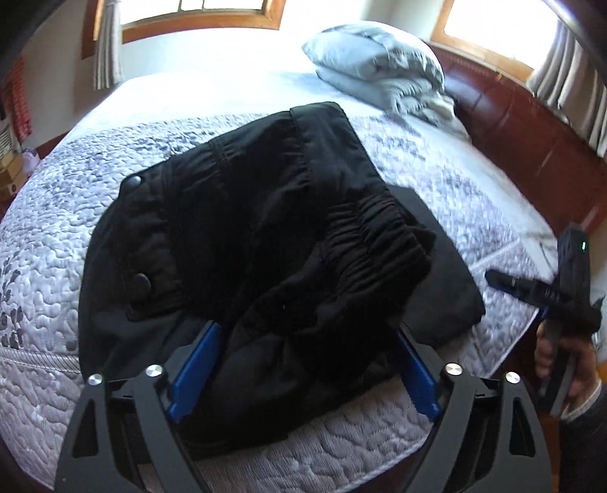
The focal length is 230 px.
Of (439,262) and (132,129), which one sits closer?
(439,262)

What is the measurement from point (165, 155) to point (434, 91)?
4.297 ft

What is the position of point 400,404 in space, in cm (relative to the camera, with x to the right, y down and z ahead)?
(8.7, 13.1, 16.6)

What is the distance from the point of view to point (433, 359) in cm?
7.7

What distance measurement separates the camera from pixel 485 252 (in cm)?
34.1

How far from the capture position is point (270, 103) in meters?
0.632

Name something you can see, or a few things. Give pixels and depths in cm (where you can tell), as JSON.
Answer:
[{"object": "folded grey duvet", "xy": [379, 68], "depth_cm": 74.2}, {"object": "black pants", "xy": [266, 235]}, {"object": "quilted bed", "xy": [46, 228]}]

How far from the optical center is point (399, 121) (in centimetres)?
70.4

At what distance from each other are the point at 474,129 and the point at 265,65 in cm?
150.3

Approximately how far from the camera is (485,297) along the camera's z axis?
0.274m

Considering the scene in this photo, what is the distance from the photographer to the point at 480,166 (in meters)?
0.708

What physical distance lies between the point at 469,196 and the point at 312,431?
0.586 m

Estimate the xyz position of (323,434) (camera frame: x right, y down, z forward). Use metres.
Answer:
(0.016, 0.135, 0.142)

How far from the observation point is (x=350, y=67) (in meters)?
0.788

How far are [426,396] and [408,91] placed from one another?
121.1cm

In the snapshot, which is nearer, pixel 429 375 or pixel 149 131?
pixel 429 375

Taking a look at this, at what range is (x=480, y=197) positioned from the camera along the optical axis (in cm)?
47.7

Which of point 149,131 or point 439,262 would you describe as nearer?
point 439,262
